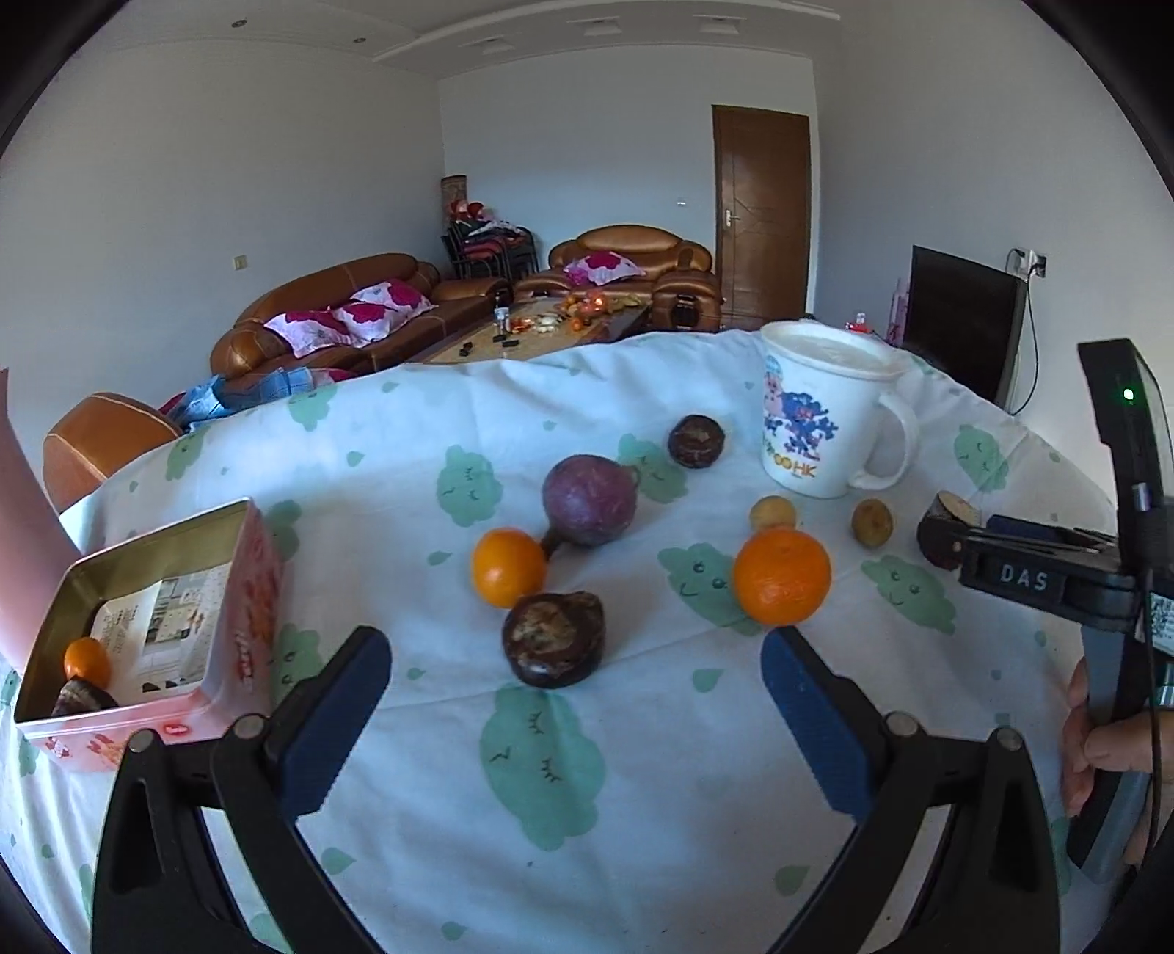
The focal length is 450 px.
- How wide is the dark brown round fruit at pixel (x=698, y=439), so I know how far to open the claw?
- Roughly 0.037 meters
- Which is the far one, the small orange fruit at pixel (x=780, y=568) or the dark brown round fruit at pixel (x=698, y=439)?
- The dark brown round fruit
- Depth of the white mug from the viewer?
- Roughly 0.217 meters
